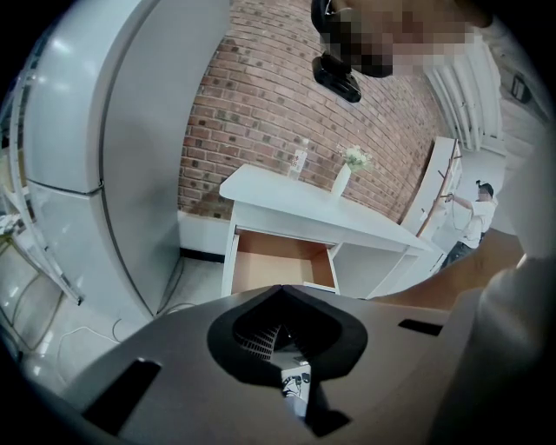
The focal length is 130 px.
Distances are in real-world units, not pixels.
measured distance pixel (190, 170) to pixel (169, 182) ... 17 cm.
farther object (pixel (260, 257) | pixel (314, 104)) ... Pixel (314, 104).
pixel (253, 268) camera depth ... 37 cm.
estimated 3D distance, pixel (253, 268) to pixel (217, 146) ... 65 cm.
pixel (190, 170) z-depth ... 63 cm.
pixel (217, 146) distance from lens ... 61 cm.
